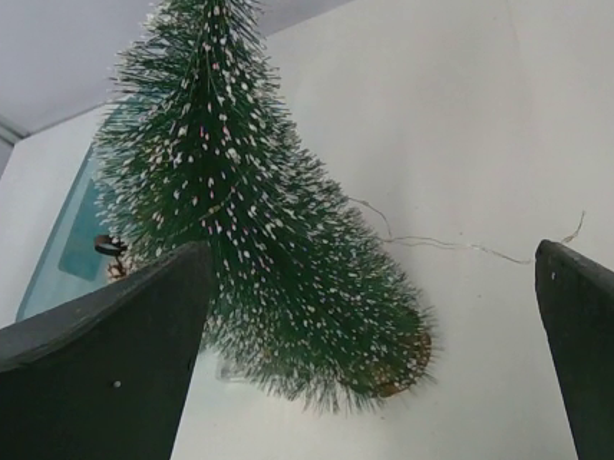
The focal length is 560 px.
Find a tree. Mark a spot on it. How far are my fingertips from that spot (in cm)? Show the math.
Where the fingertips would meet: pixel (370, 256), depth ≈ 14.9 cm
Tree: pixel (316, 311), depth ≈ 26.6 cm
Forward = object depth - fingertip depth = 26.6 - 14.9 = 11.7 cm
Right of the fingertips ≈ -2.7 cm
Down from the fingertips ≈ 4.0 cm
Distance = √(forward² + right² + down²) = √(11.7² + (-2.7)² + 4.0²) = 12.7 cm
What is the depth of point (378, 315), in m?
0.318
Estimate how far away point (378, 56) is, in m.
0.691
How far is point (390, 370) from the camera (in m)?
0.384
